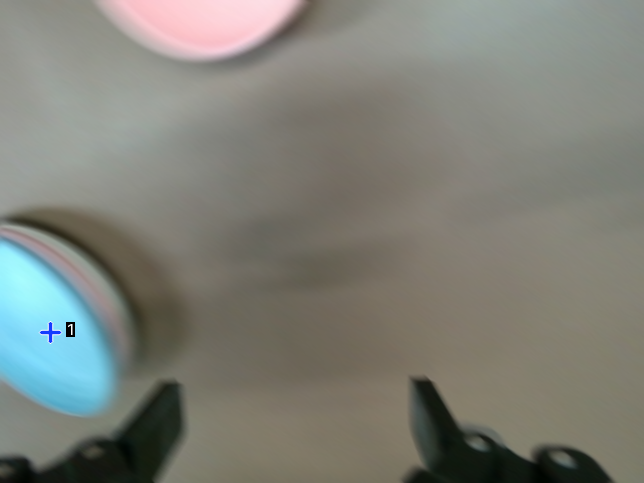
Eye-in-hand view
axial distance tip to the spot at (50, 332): 0.190 m
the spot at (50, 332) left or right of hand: left
